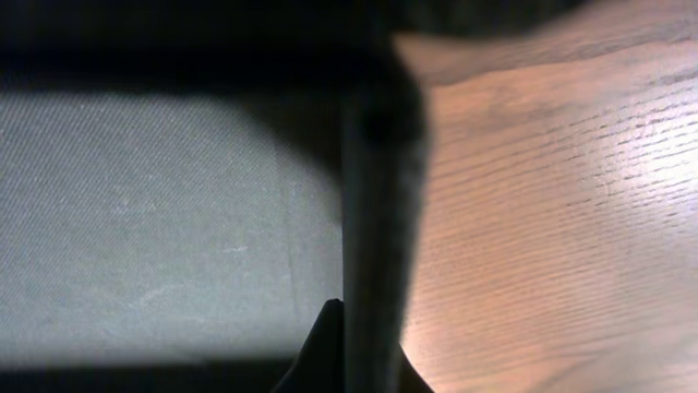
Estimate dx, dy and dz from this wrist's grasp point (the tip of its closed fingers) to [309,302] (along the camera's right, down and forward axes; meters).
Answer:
(-0.016, 0.014, 0.066)

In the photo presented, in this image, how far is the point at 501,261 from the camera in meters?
0.164

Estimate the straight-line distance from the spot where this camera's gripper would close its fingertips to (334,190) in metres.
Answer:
0.052

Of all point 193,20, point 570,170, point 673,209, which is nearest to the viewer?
point 193,20

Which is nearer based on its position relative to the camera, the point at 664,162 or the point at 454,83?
the point at 454,83

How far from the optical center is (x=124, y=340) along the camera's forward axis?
6.20 inches

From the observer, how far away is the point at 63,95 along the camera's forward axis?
100mm

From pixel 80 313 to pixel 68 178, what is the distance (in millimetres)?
66

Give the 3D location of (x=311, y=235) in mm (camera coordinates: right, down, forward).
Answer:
(-14, 16, 140)

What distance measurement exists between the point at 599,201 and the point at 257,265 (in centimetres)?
14.9

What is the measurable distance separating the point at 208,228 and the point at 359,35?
8.5 centimetres

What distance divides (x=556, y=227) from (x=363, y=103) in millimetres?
108

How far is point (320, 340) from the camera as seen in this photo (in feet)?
0.236

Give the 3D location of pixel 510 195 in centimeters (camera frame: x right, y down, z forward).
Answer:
(6.8, 0.1, 14.4)

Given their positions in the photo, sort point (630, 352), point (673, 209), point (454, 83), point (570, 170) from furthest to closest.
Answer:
point (630, 352) > point (673, 209) > point (570, 170) > point (454, 83)

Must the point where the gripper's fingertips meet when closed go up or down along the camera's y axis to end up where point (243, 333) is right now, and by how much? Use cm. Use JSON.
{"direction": "down", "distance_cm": 3.0}

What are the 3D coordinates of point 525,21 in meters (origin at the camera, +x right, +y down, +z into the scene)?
(0.055, -0.053, 0.108)

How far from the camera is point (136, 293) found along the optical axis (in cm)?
14.3

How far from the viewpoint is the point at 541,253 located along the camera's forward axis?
16.6 cm

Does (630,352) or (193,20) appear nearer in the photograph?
(193,20)

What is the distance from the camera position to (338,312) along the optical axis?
3.28 inches

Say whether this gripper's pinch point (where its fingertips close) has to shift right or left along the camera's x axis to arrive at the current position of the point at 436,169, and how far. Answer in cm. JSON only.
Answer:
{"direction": "right", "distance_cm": 3.4}

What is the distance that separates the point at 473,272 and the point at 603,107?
8.5 cm

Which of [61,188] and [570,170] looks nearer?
[61,188]

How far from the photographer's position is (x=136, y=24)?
9.4 centimetres

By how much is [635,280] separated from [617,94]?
11.8cm

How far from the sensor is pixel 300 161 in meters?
0.122
